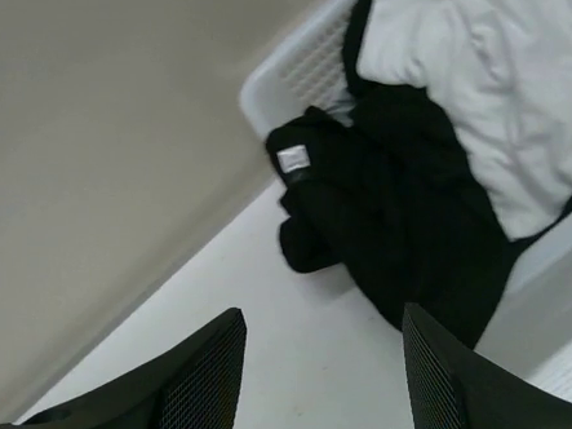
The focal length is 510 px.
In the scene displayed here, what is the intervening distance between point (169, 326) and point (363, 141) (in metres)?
0.314

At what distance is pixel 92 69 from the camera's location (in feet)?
1.560

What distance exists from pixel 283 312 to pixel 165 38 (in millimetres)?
277

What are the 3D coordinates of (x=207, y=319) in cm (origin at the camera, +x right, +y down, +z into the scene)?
(-8.5, 11.5, 55.9)

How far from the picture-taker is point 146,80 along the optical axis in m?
0.500

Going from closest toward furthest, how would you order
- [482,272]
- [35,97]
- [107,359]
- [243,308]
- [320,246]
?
1. [482,272]
2. [320,246]
3. [35,97]
4. [243,308]
5. [107,359]

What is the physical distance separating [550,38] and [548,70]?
0.074 ft

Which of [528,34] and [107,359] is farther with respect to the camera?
[107,359]

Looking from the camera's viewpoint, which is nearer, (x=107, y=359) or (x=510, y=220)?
(x=510, y=220)

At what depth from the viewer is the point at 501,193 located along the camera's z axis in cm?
37.9

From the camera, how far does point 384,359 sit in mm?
421

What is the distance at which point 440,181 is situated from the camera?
39.5 cm

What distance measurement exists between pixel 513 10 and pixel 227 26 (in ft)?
0.846

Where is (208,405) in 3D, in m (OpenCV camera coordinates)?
(-0.017, 0.042, 0.111)

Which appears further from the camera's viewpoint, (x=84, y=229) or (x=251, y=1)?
(x=84, y=229)

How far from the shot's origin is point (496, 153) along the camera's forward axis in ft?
1.248

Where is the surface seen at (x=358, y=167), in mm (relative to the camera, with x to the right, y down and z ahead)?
(58, -37, 407)

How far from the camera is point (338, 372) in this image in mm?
440

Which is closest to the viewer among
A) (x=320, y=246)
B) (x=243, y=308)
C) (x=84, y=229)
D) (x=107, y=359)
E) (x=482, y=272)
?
(x=482, y=272)

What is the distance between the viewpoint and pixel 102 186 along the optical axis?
553 mm

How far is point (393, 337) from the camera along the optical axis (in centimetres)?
42.5

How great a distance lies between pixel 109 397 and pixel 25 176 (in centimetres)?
48.5

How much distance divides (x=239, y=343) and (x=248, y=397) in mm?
364
